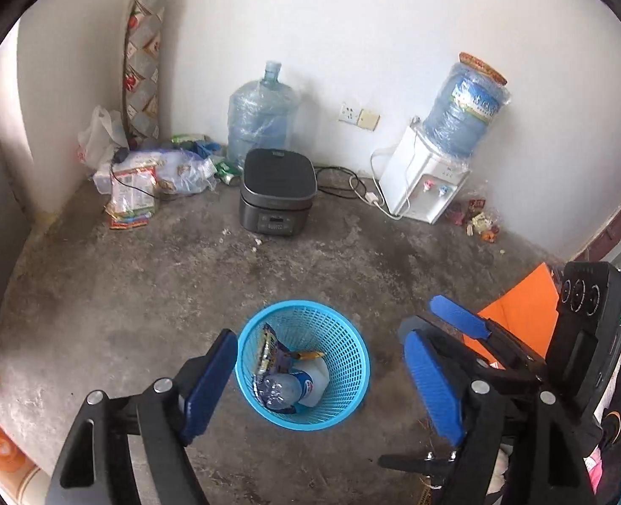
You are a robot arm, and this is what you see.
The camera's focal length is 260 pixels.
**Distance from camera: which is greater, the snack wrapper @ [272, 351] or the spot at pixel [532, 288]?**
spot at pixel [532, 288]

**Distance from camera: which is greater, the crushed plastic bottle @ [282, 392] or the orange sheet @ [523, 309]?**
orange sheet

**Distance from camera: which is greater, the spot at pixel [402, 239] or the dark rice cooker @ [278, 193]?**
spot at pixel [402, 239]

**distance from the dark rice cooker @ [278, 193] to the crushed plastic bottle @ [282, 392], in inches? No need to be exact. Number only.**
21

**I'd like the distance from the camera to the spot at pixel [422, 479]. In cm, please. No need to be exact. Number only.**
49

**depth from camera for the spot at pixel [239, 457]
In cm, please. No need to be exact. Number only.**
46

